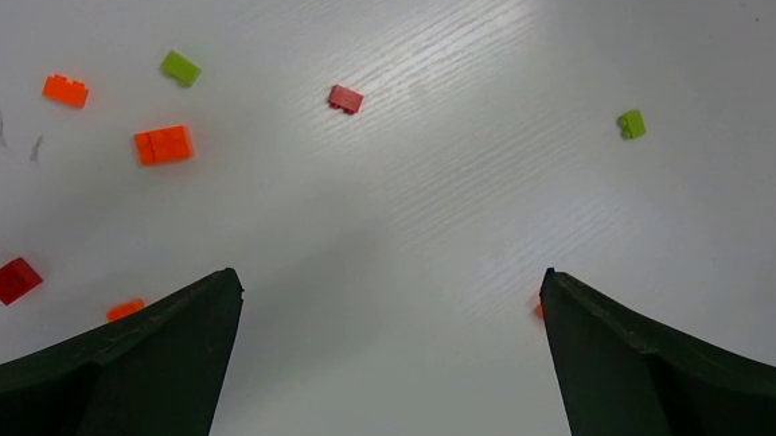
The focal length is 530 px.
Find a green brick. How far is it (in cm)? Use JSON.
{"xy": [175, 65], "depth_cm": 25.5}
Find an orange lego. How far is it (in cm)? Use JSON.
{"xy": [67, 92], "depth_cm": 24.5}
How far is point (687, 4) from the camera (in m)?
0.324
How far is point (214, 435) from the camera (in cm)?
29.2
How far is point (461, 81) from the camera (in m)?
0.297
